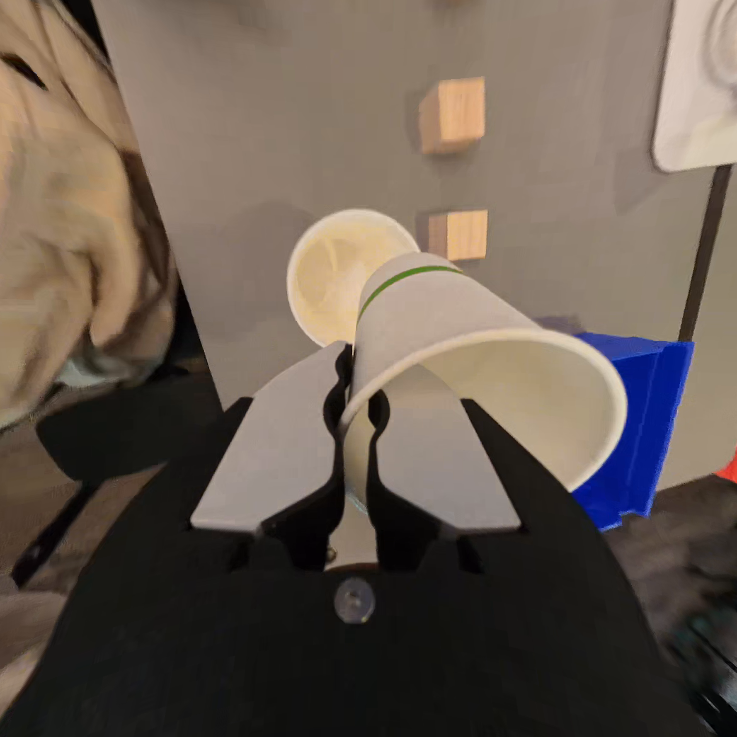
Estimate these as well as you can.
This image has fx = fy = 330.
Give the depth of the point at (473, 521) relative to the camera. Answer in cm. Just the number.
6.5
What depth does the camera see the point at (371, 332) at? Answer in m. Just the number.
0.119
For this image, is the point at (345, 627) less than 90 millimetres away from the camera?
yes
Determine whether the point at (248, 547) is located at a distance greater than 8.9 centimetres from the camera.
no
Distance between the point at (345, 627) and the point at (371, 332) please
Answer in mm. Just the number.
88
